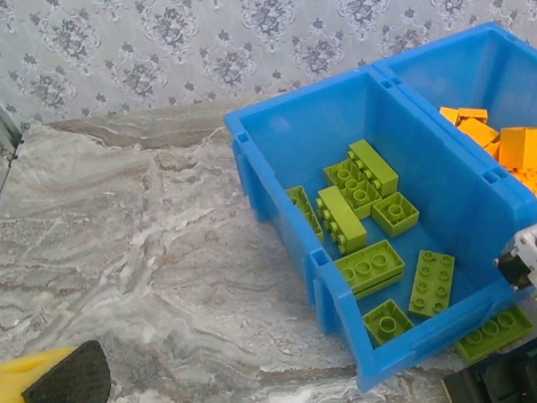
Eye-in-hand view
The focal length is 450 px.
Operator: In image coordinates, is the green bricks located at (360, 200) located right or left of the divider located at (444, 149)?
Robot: Left.
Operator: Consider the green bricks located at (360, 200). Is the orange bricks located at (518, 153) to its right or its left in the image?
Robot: Right.
